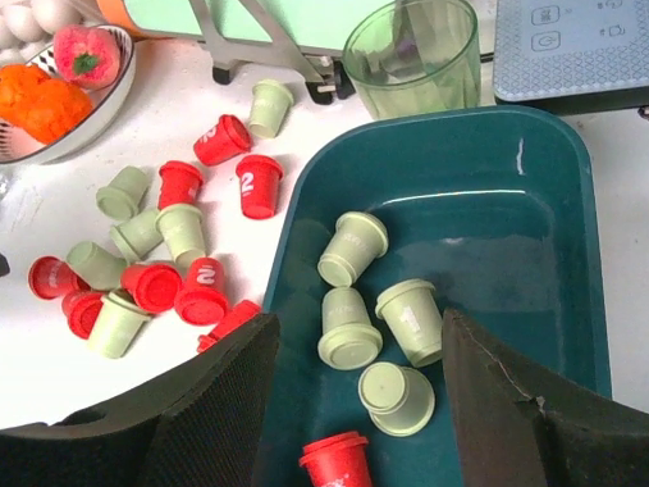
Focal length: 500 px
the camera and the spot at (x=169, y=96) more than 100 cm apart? No.
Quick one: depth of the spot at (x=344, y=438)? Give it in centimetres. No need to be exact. About 25 cm.
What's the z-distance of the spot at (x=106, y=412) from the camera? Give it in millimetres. About 79 mm.
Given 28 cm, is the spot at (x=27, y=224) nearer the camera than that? No.
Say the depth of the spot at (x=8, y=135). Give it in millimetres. About 595 mm.
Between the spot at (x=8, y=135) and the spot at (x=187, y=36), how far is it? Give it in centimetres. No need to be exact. About 25 cm.
